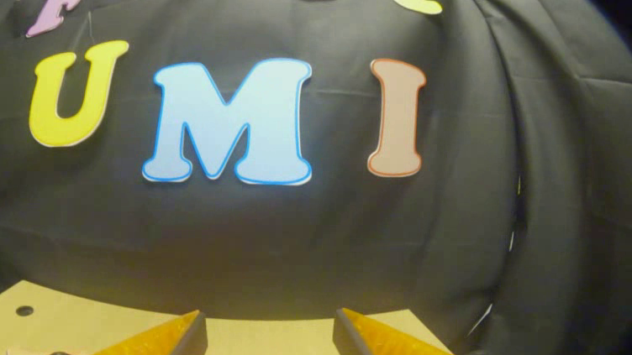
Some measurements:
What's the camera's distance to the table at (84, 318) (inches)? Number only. 14.2
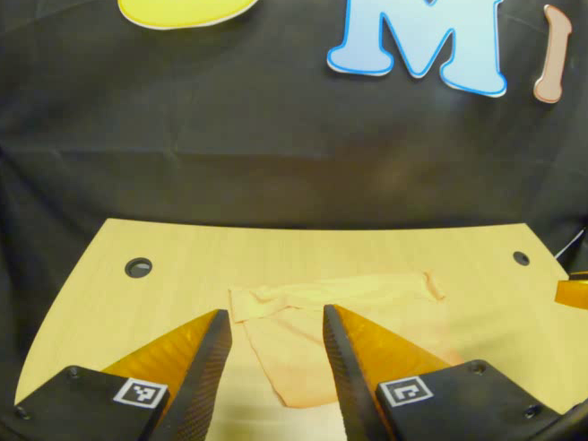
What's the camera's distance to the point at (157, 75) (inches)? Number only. 12.3
